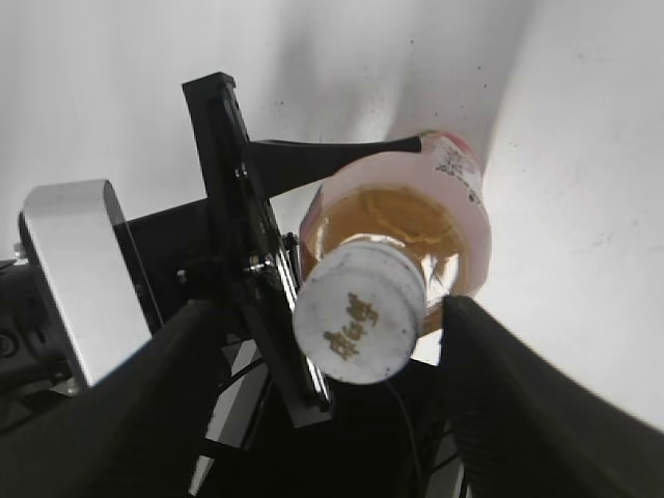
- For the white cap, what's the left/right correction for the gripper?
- Relative to the jaws, the side-to-side position of the white cap is 0.6 cm to the right.
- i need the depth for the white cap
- From where the picture was taken, the white cap is about 10.5 cm away.
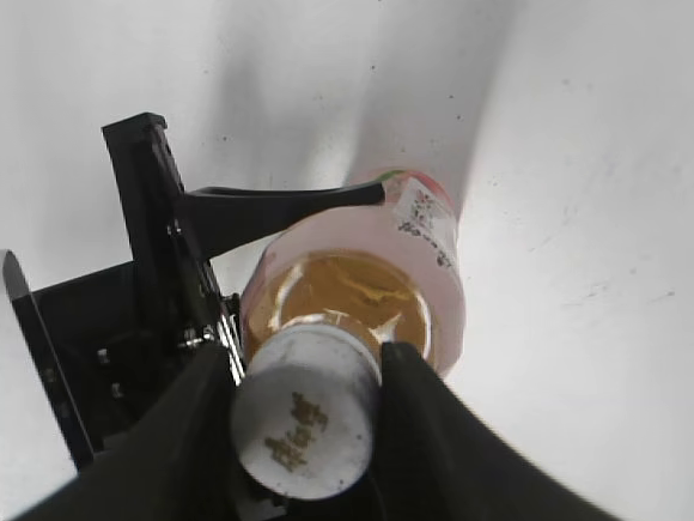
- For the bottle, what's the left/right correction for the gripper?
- Relative to the jaws, the side-to-side position of the bottle is 1.1 cm to the right.
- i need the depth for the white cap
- From where the picture was taken, the white cap is about 10.2 cm away.
